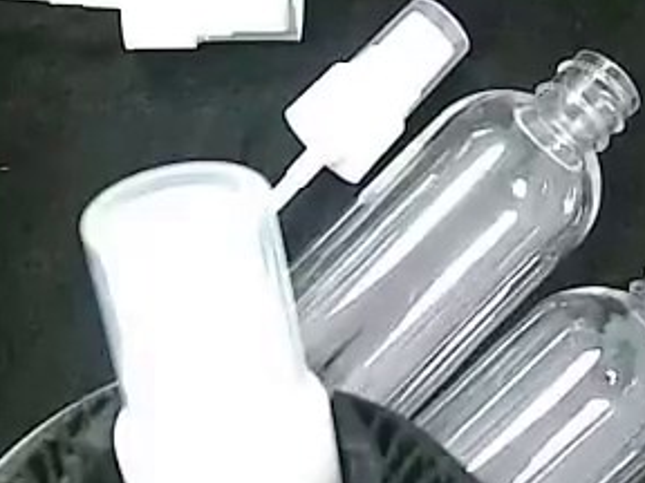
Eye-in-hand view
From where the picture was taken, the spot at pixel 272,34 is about 24.2 centimeters away.
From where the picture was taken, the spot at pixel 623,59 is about 24.8 centimeters away.
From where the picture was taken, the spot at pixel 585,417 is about 21.1 centimeters away.
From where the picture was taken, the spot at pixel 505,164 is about 21.9 centimeters away.
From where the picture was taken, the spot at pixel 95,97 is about 24.4 centimeters away.
